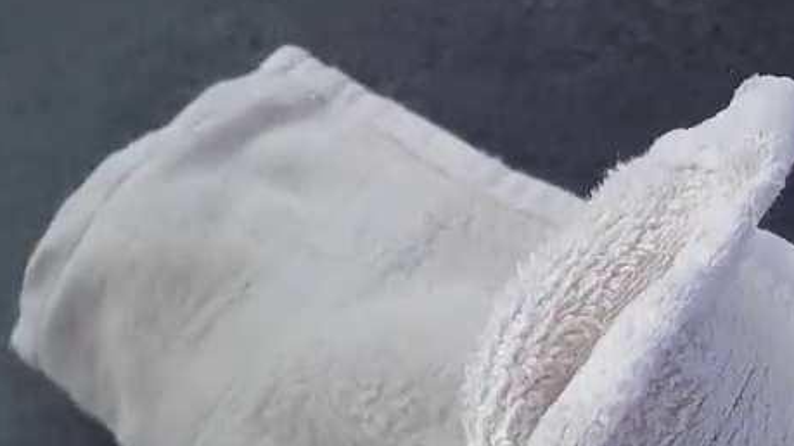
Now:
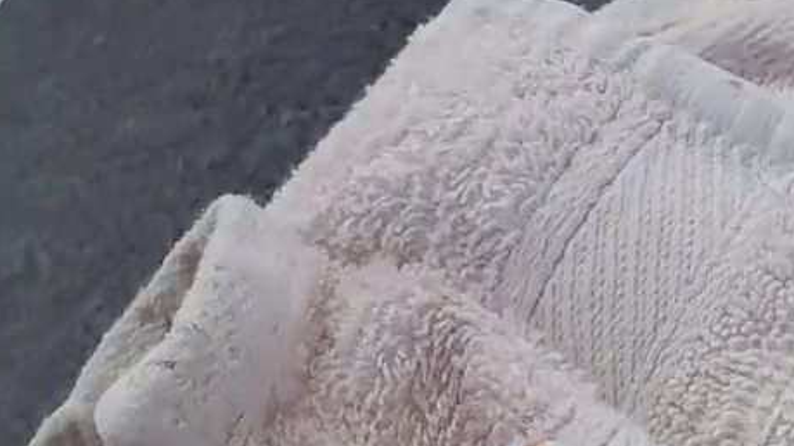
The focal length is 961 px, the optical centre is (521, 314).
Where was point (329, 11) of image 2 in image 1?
[87, 110]
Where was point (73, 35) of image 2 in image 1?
out of view
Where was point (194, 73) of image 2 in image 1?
[17, 162]
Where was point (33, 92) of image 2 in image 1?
out of view
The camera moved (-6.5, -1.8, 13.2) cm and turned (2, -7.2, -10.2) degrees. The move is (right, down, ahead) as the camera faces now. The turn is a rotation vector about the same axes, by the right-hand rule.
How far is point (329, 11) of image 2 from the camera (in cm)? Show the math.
In image 1: (87, 110)
Lens distortion: too large to triangulate
Depth by eye ≈ 22.5 cm
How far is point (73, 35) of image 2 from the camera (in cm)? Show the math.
In image 1: out of view, so can't triangulate
Depth by eye ≈ 29.3 cm
